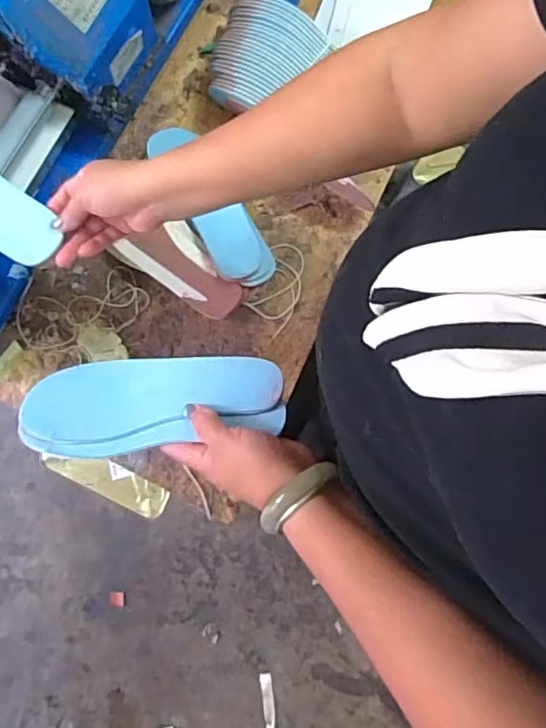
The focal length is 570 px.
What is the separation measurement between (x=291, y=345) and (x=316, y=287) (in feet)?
0.260

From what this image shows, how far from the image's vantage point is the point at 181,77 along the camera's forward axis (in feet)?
2.389

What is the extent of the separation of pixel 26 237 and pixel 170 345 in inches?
9.27

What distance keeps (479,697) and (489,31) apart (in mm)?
354

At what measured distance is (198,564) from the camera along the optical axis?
54.04 inches

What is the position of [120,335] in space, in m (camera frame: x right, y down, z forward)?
(-0.193, -0.054, 0.706)

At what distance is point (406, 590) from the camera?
1.287 ft

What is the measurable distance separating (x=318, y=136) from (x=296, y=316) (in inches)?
13.34

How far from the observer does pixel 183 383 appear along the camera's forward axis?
1.731 feet

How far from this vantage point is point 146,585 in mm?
1370

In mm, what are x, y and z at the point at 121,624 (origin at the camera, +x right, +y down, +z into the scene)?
(-333, 504, 1358)

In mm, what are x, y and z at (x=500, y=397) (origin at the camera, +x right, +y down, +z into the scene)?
(75, 5, 203)

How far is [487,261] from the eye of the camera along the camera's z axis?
0.204 m

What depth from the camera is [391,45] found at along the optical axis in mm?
340

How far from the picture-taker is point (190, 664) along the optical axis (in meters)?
1.354

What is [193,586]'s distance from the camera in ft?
4.501
